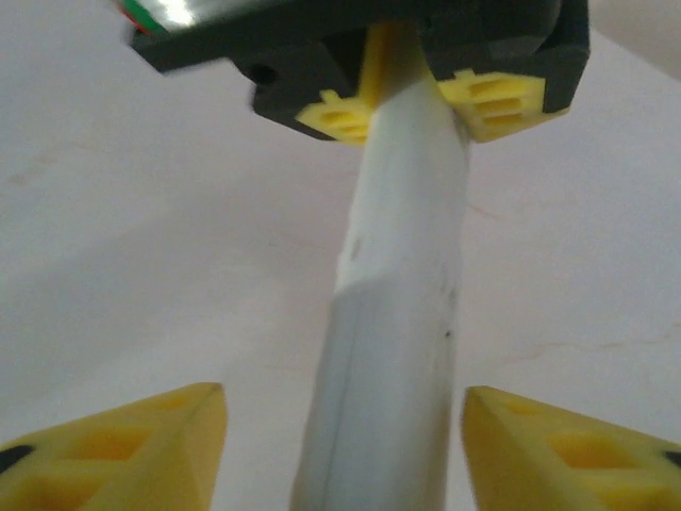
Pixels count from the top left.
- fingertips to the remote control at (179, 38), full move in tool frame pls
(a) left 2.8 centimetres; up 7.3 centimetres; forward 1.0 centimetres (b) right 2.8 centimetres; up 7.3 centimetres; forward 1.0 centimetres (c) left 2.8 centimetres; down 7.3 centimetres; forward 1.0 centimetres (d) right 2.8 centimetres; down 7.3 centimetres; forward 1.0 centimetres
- (a) left 2.8 centimetres; up 7.3 centimetres; forward 1.0 centimetres
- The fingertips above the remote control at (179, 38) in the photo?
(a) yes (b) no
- (b) no
